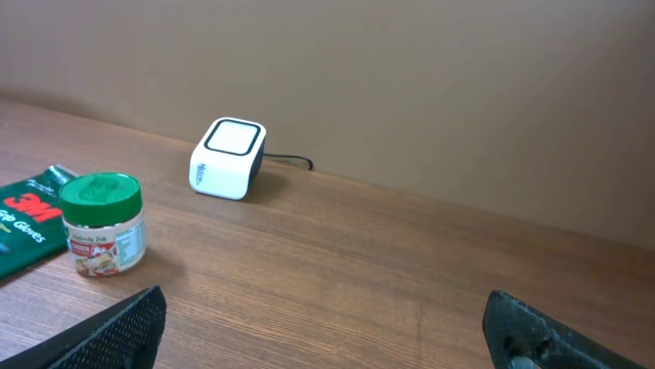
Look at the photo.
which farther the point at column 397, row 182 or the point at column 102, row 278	The point at column 397, row 182.
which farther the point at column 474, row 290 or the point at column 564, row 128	The point at column 564, row 128.
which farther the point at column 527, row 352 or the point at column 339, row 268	The point at column 339, row 268.
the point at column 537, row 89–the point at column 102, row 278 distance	25 in.
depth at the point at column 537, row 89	20 in.
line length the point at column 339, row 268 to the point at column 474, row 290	7 in.
